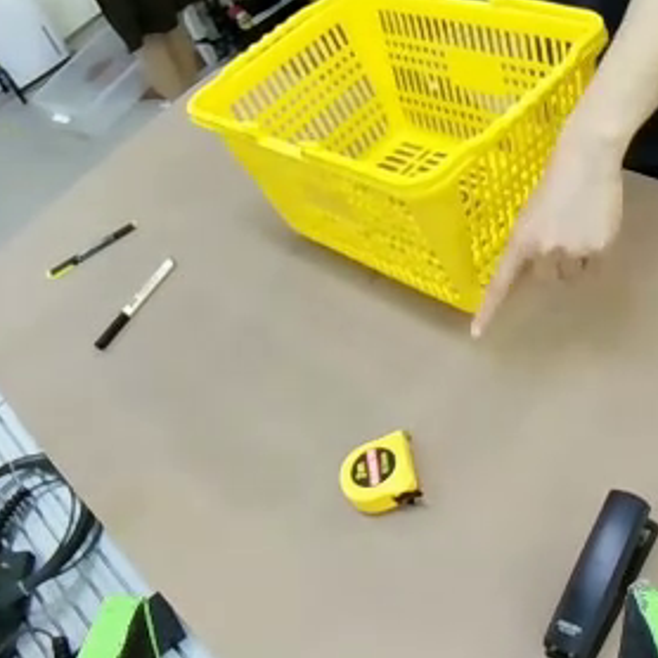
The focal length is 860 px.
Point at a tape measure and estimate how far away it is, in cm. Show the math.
Position in the image: (379, 476)
Edges: (341, 488), (412, 464)
Apparent size = √((412 − 341)² + (488 − 464)²) = 75 px
Physical size ≈ 6.0 cm
Distance = focal length × physical size / apparent size = 860 × 6.0 / 75 = 68.8 cm
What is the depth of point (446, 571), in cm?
61.2
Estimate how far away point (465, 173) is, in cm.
62.5
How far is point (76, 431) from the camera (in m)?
0.848
